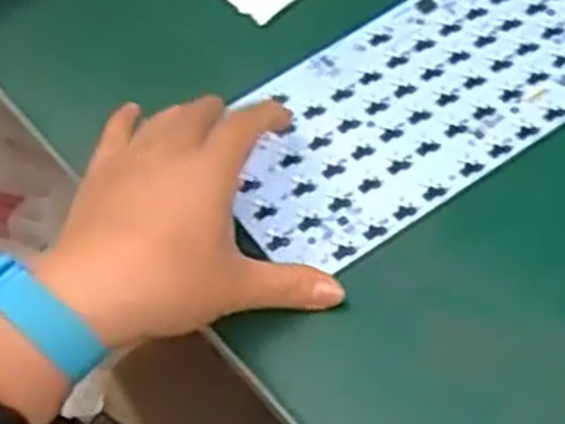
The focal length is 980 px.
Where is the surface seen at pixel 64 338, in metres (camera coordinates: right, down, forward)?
(-0.090, 0.052, 0.406)

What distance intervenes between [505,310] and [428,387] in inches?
2.13

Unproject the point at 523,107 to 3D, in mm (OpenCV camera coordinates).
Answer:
(129, -56, 522)

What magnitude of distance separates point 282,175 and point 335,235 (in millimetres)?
46

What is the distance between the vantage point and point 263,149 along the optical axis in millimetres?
523

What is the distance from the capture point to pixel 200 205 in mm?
434

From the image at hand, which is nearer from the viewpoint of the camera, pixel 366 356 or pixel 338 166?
pixel 366 356

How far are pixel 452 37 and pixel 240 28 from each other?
123 millimetres

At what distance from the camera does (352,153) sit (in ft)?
1.695

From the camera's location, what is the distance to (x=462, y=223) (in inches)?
19.33

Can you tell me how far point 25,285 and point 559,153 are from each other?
0.276 m

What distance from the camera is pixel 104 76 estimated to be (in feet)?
1.878

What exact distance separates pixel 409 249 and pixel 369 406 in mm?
83

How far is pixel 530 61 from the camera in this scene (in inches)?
21.16

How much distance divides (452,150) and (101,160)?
0.180 m

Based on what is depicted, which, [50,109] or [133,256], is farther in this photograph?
[50,109]

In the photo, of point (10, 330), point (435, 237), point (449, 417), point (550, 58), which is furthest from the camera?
point (550, 58)

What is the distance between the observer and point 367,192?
503 mm

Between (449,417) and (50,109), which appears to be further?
(50,109)

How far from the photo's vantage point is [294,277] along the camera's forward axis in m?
0.458

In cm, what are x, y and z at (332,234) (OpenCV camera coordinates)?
(2.5, 1.1, 49.1)

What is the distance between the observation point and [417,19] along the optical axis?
0.562 metres

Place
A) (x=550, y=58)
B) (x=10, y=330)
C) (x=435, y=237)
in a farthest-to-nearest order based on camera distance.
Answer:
(x=550, y=58) > (x=435, y=237) > (x=10, y=330)
